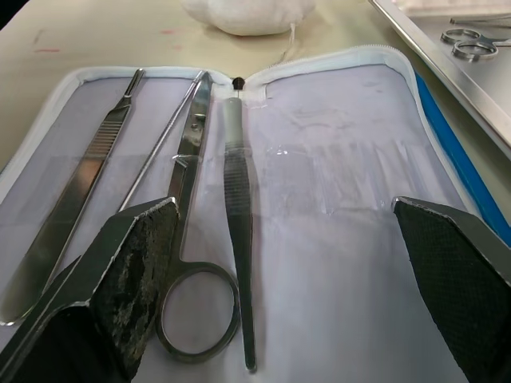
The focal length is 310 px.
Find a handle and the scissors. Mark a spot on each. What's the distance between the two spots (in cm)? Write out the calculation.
Handle: pixel (190, 267), depth ≈ 9.5 cm
Scissors: pixel (473, 47), depth ≈ 19.9 cm
Gap in the image plane ≈ 19.6 cm
Depth gap = 19.9 - 9.5 = 10.4 cm
Distance = sqrt(gap in the image plane^2 + depth gap^2) = sqrt(19.6^2 + 10.4^2) = 22.2 cm
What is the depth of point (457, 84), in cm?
13.4
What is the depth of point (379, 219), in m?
0.103
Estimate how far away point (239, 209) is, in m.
0.104
